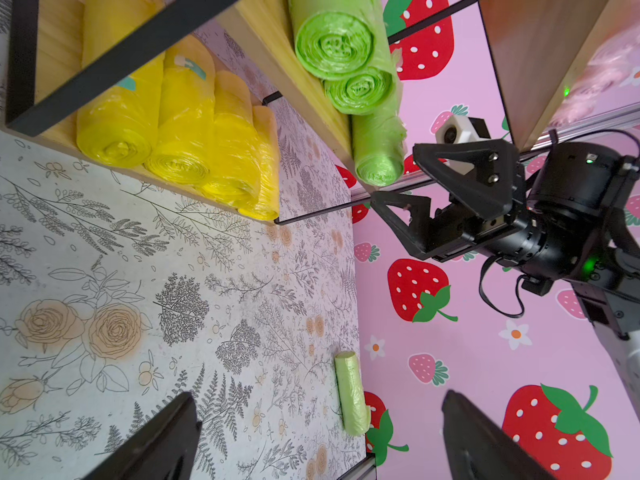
**Question:** Determine whether the surface at x=445, y=45 or the surface at x=431, y=230 is closer to the camera.
**Answer:** surface at x=431, y=230

**Question:** Along the viewing direction, how far away is the surface at x=501, y=192? (in mm) Number only.
**Answer:** 198

**Question:** Tell which is farther away: the surface at x=472, y=275 or the surface at x=572, y=179.
**Answer:** surface at x=472, y=275

**Question:** Camera distance of the surface at x=495, y=228? (in mm) Number only.
**Answer:** 211

